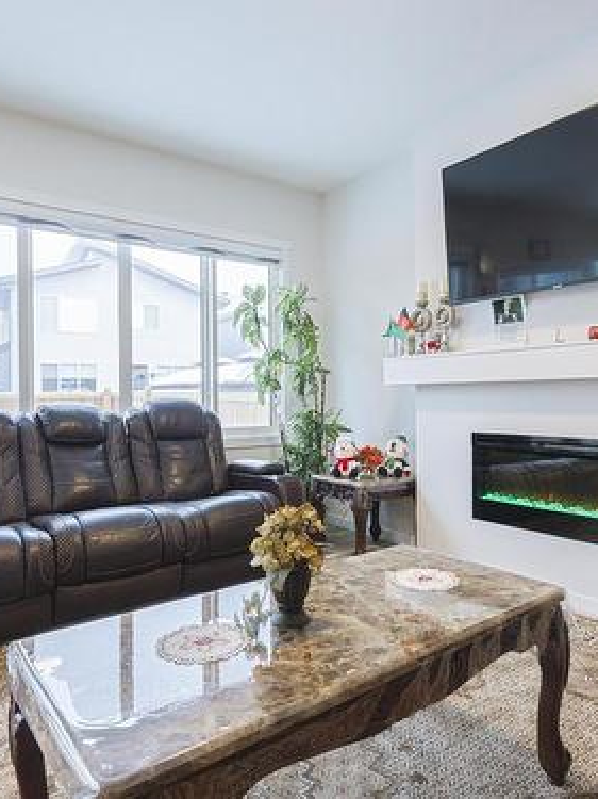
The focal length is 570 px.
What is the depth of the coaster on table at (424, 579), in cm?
176.3
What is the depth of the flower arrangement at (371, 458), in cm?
374.0
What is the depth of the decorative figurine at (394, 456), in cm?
378.7
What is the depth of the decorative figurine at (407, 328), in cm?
364.8
